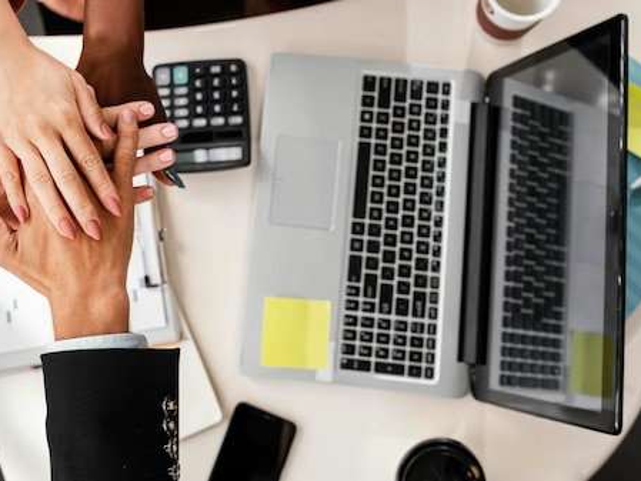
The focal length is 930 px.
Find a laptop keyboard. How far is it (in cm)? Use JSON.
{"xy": [397, 229], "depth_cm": 107.8}
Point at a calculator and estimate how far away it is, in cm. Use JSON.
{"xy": [207, 113], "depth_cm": 108.7}
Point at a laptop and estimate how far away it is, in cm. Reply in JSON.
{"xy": [447, 229], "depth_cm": 107.5}
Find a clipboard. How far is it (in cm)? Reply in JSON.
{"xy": [6, 307], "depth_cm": 104.0}
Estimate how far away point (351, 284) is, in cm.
106.6
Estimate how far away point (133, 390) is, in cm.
89.3
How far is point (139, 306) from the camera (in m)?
1.05
